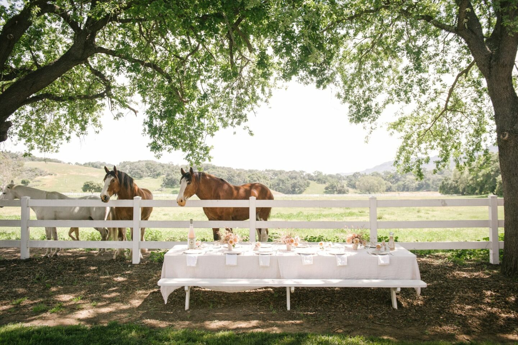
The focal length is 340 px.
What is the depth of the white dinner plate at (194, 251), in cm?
522.7
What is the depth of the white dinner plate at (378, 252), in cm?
514.1
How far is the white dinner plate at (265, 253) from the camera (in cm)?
518.8
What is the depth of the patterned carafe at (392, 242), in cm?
527.3
